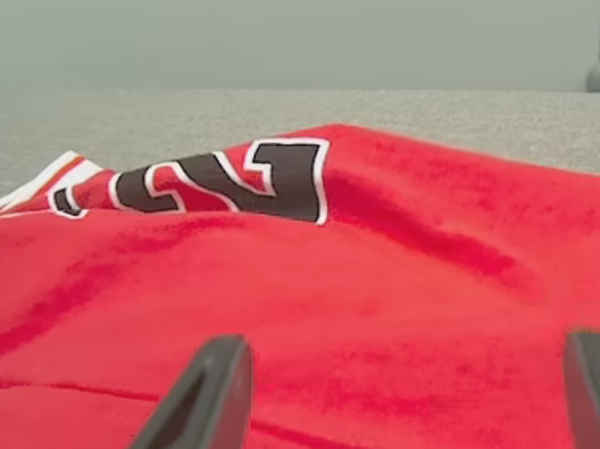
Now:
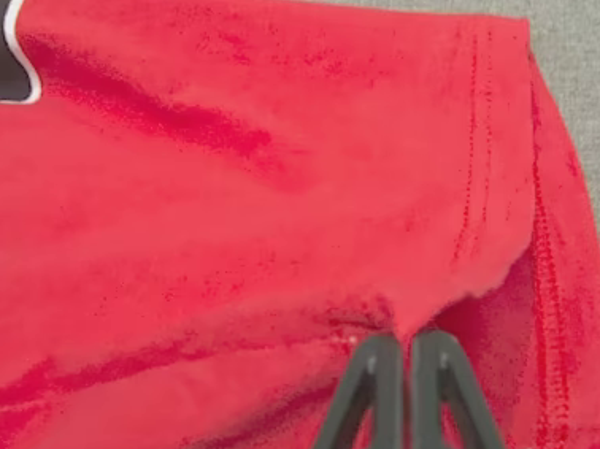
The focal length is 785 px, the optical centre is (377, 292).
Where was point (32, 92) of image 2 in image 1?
[320, 217]
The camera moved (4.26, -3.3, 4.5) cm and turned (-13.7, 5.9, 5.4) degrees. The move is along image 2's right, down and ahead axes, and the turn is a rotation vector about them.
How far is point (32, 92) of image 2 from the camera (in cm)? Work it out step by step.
Match in image 1: (320, 217)
Lens distortion: small
Corrected for the turn = (320, 217) rotated by (13.7, -5.9, -5.4) degrees = (216, 27)
Disparity in x = 216 - 32 = 184 px
Pixels from centre = 216 - 377 = -161 px
Depth = (focal length * move right - pixels from centre * move ahead) / disparity = (785 * 4.26 - (-161) * 4.5) / 184 = (3344.1 - (-724.5)) / 184 = 4068.6 / 184 = 22.1 cm
